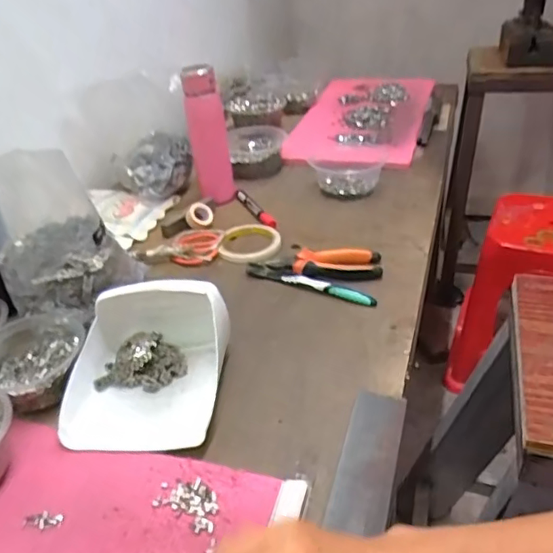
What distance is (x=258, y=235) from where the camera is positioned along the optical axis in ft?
2.719

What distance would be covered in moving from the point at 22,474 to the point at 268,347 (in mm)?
274

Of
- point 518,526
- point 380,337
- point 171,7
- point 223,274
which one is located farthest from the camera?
point 171,7

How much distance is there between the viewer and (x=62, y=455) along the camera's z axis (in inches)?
19.79

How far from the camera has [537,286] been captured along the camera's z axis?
73.0 centimetres

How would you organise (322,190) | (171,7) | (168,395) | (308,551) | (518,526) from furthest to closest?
(171,7), (322,190), (168,395), (518,526), (308,551)

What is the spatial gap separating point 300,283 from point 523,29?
1249 mm

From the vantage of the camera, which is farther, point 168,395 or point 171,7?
point 171,7

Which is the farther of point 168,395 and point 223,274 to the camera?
point 223,274

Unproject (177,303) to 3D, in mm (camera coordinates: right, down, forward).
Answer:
(-114, 31, 622)

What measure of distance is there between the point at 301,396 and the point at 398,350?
12.2 centimetres

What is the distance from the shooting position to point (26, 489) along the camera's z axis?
0.471 m

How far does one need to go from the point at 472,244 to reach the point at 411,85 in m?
0.796

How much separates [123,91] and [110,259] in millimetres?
419

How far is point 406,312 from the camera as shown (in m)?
0.649

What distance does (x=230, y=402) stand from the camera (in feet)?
1.793

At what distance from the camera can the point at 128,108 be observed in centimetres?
94.0

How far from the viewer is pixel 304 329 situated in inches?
25.22

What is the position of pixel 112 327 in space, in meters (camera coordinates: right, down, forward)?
(-0.192, 0.060, 0.637)

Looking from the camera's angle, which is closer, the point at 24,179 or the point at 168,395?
the point at 168,395

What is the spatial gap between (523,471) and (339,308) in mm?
260

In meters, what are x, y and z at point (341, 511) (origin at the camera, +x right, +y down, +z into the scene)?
(0.052, 0.190, 0.441)

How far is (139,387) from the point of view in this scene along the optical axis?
0.567 m
